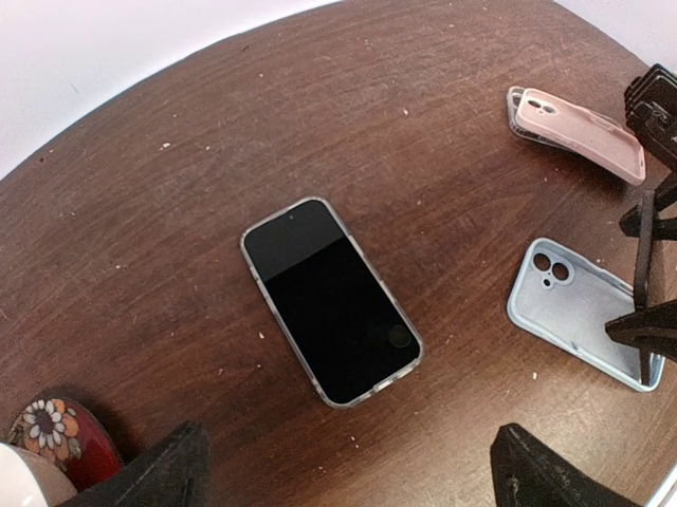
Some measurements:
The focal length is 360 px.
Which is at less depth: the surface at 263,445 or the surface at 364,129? That's the surface at 263,445.
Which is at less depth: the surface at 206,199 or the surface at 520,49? That's the surface at 206,199.
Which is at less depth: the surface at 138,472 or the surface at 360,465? That's the surface at 138,472.
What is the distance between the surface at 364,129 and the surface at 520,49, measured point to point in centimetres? Approximately 29.2 centimeters.
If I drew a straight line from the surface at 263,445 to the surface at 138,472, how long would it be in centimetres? Looks like 16.5 centimeters.
